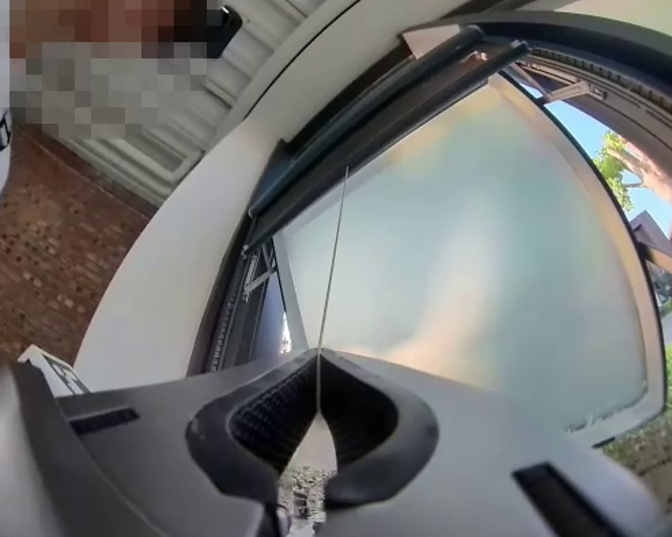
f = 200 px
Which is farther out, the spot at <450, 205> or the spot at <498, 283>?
the spot at <450, 205>

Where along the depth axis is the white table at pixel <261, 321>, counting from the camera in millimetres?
I'd need a view that shows the white table, and this one doesn't.

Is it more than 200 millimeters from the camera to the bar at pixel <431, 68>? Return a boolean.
true

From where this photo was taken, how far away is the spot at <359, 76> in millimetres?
~810 millimeters

